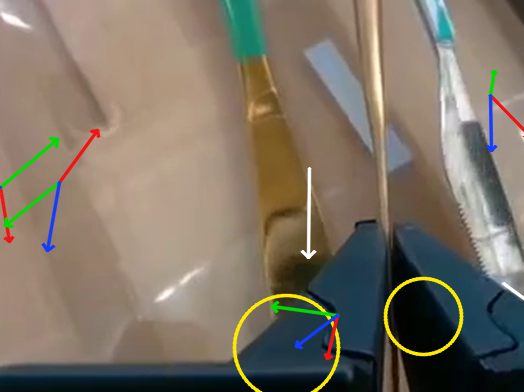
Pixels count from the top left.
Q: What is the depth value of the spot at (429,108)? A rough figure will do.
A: 16 cm
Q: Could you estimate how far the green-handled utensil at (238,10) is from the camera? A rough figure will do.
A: 16 cm
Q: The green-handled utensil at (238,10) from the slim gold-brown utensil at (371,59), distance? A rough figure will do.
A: 4 cm
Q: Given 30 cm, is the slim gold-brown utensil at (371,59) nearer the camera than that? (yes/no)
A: yes
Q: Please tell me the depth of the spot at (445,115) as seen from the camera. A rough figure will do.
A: 16 cm
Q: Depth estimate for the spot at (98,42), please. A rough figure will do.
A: 17 cm
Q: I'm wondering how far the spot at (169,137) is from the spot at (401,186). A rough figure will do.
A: 7 cm
